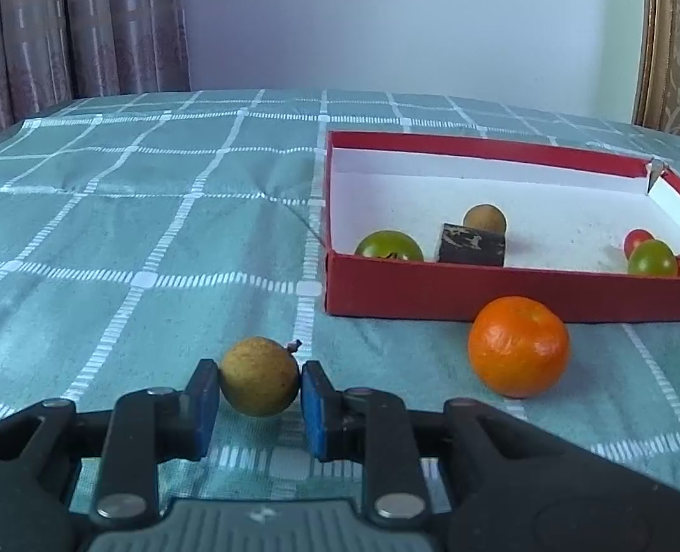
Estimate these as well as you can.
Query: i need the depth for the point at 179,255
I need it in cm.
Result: 26 centimetres
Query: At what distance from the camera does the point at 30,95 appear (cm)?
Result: 69 centimetres
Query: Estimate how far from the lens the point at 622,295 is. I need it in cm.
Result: 21 centimetres
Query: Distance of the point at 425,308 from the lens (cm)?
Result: 21 centimetres
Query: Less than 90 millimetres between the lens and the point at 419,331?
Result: no
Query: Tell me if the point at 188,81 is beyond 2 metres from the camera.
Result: no
